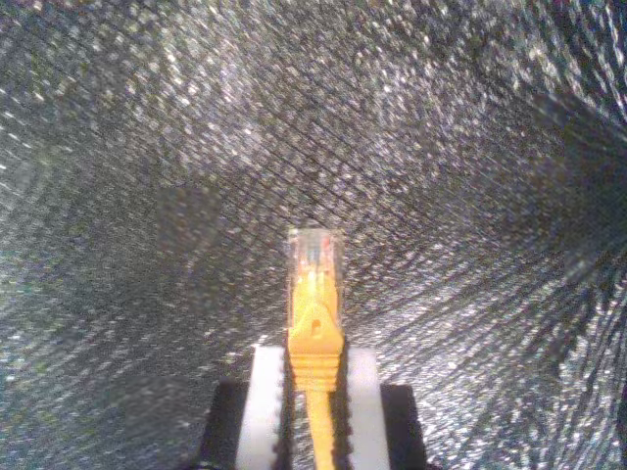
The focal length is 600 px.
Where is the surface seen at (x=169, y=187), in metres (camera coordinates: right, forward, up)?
(-0.084, 0.333, 0.025)

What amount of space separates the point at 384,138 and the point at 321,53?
57 mm

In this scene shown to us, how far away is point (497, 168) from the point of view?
329 mm

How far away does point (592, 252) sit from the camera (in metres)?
0.33

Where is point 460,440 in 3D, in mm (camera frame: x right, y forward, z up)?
(81, 348, -120)

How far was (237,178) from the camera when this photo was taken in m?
0.33

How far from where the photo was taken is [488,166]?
329mm

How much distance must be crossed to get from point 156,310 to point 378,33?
0.648 feet

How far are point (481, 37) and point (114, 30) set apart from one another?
0.20 m

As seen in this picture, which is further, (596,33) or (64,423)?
(64,423)

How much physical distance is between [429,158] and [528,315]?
10.5 cm

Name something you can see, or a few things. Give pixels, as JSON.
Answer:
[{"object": "cable", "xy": [313, 324]}]

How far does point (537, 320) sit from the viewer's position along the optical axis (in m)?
0.34

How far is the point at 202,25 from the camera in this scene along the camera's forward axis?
319 mm

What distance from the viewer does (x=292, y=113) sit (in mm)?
326

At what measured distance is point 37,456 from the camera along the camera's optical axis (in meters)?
0.36
